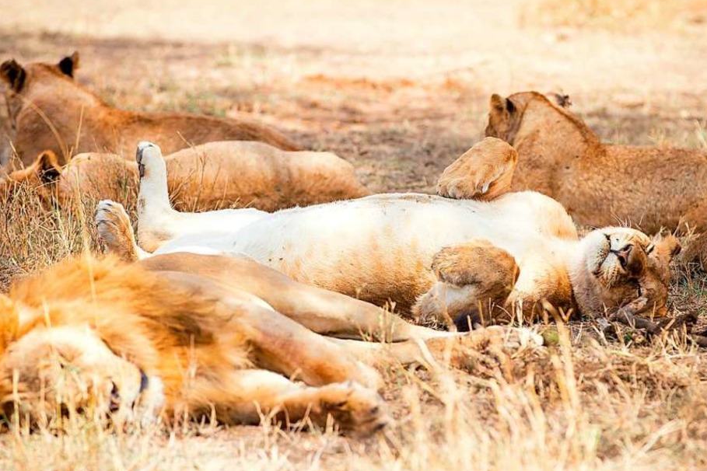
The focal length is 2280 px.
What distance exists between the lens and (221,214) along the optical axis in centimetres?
1019

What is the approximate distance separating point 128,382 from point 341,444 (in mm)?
669

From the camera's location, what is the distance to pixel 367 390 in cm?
682

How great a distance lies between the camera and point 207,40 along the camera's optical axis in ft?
79.9

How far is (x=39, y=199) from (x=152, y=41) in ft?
42.3

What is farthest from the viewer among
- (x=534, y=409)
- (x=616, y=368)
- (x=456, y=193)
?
(x=456, y=193)

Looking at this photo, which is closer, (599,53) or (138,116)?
(138,116)

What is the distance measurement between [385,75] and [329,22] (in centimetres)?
616

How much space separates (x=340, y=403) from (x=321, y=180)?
17.9 ft

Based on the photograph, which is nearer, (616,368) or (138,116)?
(616,368)

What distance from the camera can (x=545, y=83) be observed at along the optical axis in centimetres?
1950

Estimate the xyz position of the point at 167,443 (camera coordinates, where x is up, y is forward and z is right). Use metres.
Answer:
(-0.62, 6.85, -0.56)

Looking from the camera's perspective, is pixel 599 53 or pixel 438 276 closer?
pixel 438 276

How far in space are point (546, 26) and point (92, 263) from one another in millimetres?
17757

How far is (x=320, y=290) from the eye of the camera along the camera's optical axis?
8260 millimetres

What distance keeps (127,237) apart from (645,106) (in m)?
9.70

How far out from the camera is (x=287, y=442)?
6.86 meters

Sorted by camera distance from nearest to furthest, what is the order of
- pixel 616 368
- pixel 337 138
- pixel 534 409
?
1. pixel 534 409
2. pixel 616 368
3. pixel 337 138

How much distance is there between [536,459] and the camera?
5.86 meters

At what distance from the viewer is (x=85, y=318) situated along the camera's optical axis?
7089 mm

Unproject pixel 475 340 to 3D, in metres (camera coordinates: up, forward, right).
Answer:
(-0.37, 7.98, 0.43)

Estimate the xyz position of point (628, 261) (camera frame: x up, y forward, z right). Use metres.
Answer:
(-0.10, 8.74, 1.06)

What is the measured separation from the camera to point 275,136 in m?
13.6
